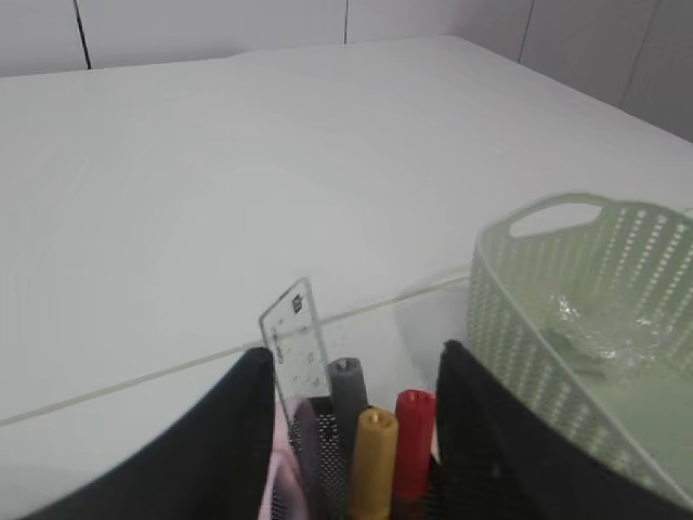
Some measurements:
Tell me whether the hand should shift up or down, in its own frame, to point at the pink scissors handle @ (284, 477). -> Down.
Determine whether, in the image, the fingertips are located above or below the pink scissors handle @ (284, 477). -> Above.
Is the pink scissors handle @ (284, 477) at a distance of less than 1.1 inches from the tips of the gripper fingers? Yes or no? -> No.
